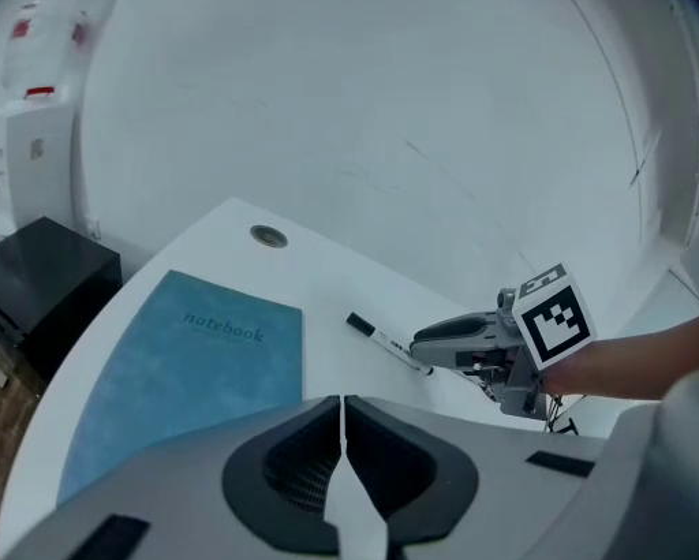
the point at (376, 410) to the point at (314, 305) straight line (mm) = 194
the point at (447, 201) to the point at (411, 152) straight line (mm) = 208
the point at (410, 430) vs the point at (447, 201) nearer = point at (410, 430)
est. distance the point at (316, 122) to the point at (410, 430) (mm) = 658
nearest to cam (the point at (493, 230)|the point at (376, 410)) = point at (376, 410)
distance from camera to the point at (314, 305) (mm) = 270
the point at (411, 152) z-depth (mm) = 559
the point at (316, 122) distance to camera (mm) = 490
